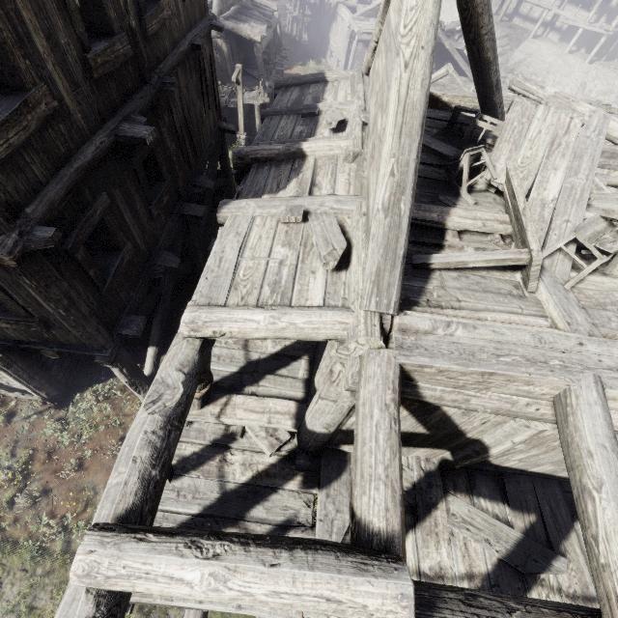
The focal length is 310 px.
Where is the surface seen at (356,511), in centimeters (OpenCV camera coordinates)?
(41, 173, 264)

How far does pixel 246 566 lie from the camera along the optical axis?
217cm

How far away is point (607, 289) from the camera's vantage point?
4465 millimetres

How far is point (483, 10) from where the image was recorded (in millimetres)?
4949

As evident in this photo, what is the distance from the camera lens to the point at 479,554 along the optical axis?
474 cm

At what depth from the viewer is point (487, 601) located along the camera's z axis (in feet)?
9.06

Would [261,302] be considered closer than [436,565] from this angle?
Yes

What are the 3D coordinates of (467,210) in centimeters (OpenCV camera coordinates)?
(245, -151, 477)

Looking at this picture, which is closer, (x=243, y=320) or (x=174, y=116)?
(x=243, y=320)

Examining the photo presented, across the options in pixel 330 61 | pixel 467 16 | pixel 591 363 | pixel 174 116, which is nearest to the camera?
pixel 591 363

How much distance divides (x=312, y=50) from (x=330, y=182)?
1676 inches

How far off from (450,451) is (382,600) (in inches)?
141

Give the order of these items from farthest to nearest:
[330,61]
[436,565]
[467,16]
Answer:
[330,61] → [467,16] → [436,565]

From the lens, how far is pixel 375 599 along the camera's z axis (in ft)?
6.63

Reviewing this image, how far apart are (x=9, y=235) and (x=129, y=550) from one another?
148 inches

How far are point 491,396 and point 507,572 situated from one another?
3.30m

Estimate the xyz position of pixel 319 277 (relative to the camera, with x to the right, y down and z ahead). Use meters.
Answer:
(0.14, -0.42, 4.14)

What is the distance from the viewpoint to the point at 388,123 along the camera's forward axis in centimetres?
359

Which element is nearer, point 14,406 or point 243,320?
point 243,320

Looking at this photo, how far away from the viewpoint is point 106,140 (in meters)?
5.12

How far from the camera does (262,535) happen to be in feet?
7.89

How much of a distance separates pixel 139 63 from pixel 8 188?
159 inches

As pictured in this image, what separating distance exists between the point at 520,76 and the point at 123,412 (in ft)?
47.1
